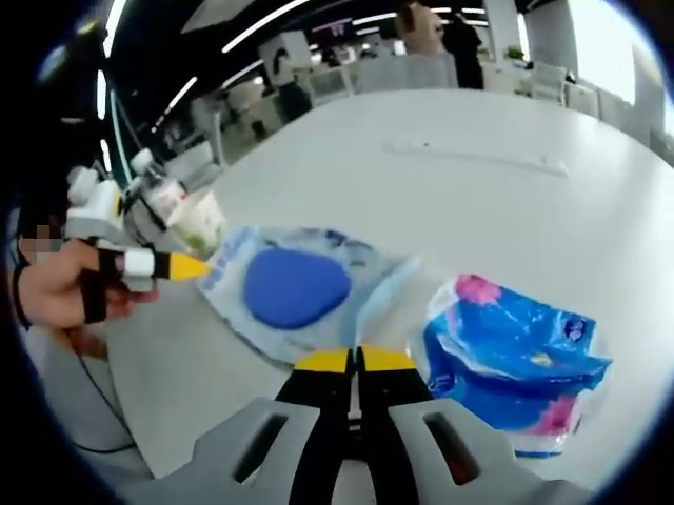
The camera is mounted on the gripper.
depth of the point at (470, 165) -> approx. 24.4 cm
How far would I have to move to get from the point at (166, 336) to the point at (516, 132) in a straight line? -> approx. 63.0 cm
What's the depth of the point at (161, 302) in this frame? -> approx. 23.3 cm
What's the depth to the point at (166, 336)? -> approx. 18.8 cm
